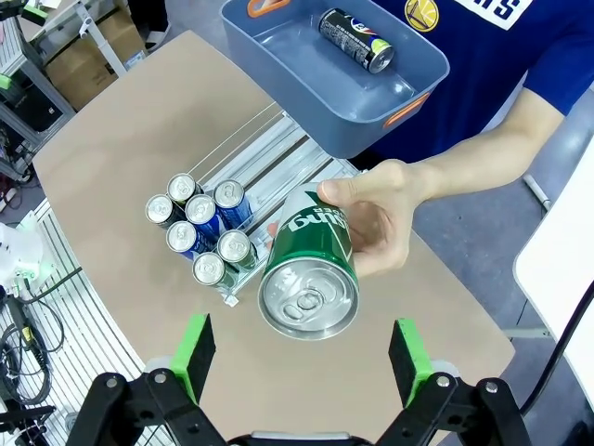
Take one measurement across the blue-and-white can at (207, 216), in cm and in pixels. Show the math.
Real span ≈ 4.7 cm
Opposite edges: (196, 228), (216, 207)
Span in the image = √((216 - 196)² + (228 - 207)²) = 29 px
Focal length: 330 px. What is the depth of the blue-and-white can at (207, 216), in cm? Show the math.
Depth = focal length × real span / span in the image = 330 × 4.7 / 29 = 53.5 cm
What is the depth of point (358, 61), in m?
0.44
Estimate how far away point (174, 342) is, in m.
0.61
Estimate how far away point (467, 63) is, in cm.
42.3
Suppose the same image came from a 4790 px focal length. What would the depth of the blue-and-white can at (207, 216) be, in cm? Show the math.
Depth = focal length × real span / span in the image = 4790 × 4.7 / 29 = 776.3 cm
